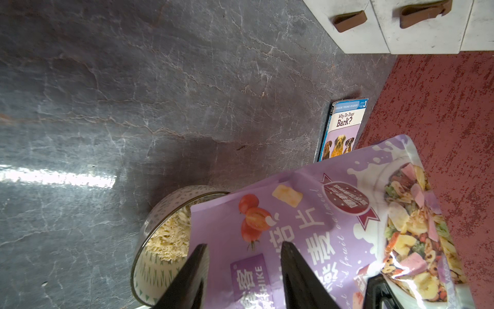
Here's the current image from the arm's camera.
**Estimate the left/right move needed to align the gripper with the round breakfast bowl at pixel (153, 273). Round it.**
9 cm left.

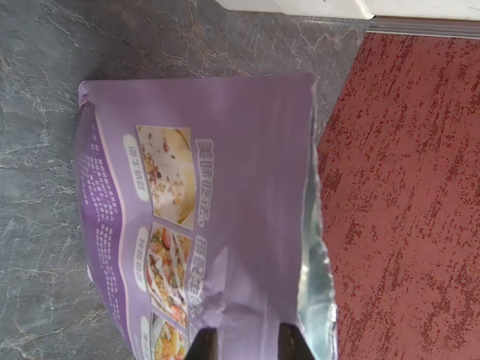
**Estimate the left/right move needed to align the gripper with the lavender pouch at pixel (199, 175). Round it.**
2 cm left.

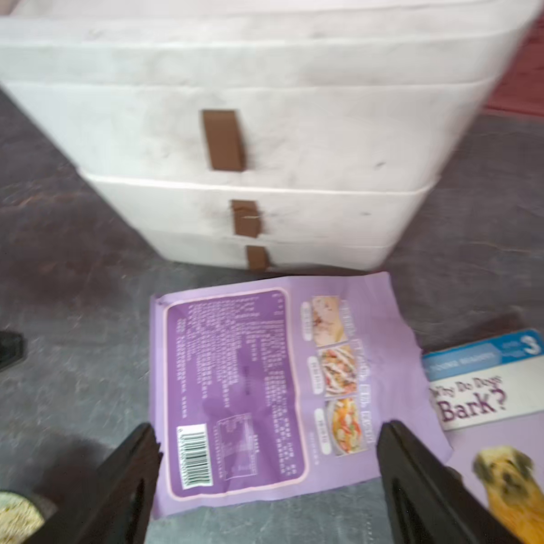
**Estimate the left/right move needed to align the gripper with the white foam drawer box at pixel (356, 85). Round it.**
4 cm right.

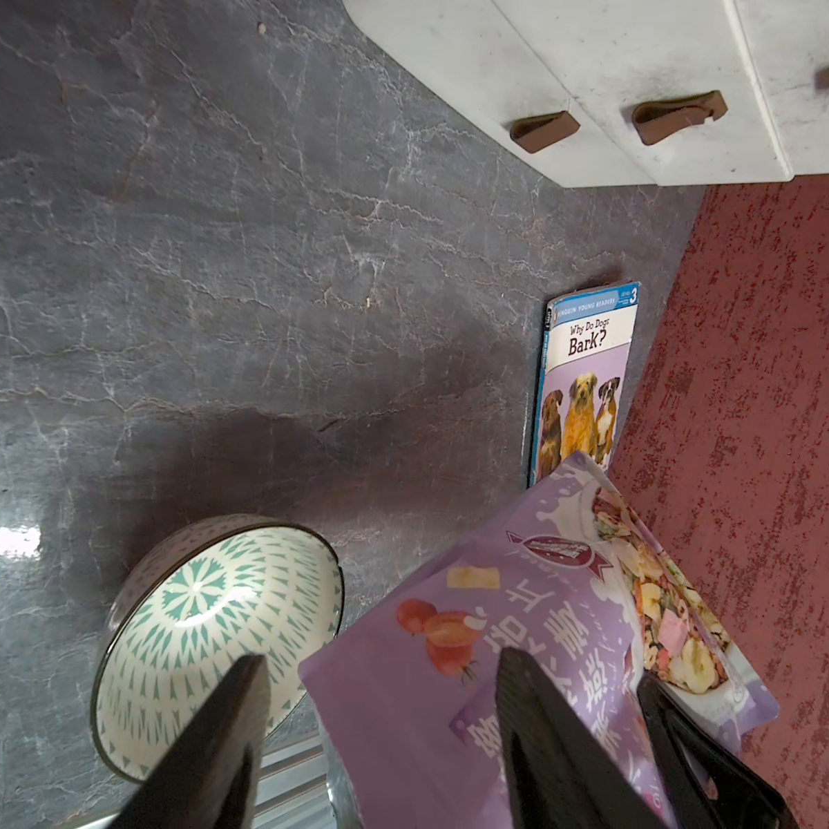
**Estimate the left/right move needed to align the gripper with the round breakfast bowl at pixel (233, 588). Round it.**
8 cm left.

